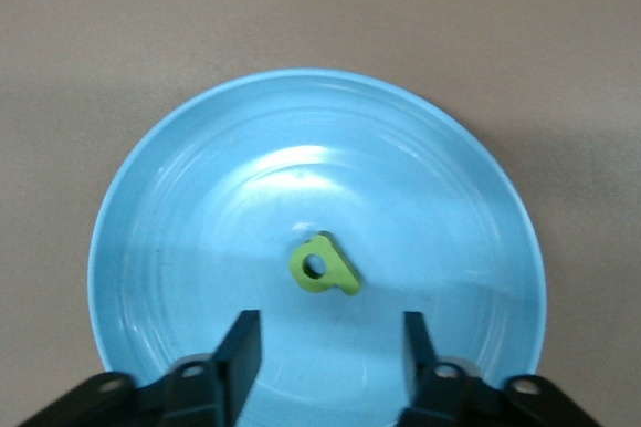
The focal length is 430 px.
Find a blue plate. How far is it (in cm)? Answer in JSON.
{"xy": [276, 158], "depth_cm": 19.6}
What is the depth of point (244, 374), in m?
0.14
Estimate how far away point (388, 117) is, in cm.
18.1
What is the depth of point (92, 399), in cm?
10.0
